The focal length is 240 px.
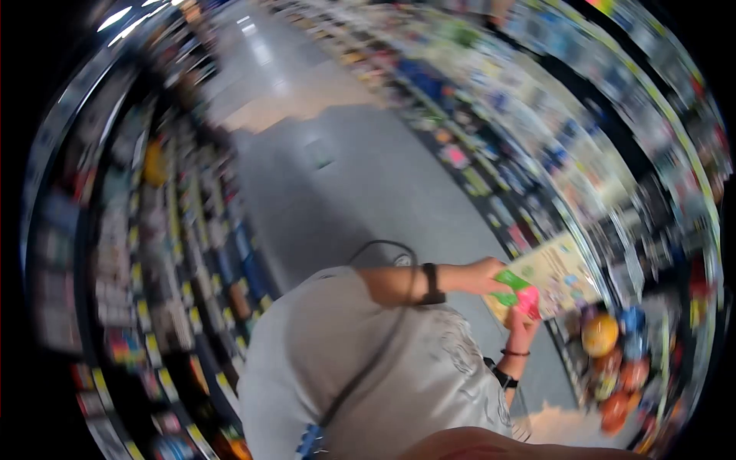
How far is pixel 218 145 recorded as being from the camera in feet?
4.970

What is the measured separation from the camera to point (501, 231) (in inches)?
54.00

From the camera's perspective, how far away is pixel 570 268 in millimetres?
286

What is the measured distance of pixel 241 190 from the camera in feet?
5.303

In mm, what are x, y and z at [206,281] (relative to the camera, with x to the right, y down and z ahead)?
(-777, 216, 831)

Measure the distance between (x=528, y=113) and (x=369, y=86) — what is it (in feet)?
4.346

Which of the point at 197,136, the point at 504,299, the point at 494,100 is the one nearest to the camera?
the point at 504,299

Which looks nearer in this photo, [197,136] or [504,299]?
[504,299]

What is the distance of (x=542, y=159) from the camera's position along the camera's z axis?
0.833 metres

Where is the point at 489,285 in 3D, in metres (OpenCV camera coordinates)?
(0.212, 0.100, 0.415)

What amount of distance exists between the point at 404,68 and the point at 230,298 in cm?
179.6

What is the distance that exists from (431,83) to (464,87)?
12.38 inches

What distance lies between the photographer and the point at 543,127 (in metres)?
0.780

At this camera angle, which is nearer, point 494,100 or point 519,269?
point 519,269

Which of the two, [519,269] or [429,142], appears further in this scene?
[429,142]

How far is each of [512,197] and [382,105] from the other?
1.190m

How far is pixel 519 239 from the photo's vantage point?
129.1 cm

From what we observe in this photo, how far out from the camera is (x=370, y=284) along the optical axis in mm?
438

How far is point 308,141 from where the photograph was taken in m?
1.697

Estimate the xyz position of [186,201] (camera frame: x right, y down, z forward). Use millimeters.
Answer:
(-1042, -174, 949)

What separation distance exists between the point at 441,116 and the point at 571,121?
835 millimetres

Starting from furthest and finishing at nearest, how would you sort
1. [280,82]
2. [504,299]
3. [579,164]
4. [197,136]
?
[280,82] → [197,136] → [579,164] → [504,299]

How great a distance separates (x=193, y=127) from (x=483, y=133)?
196.1cm
